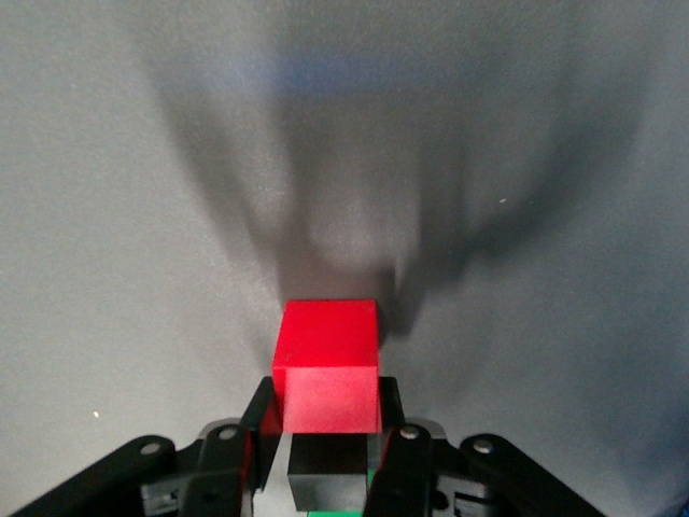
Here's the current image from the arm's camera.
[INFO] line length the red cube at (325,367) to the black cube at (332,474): 0.043 metres
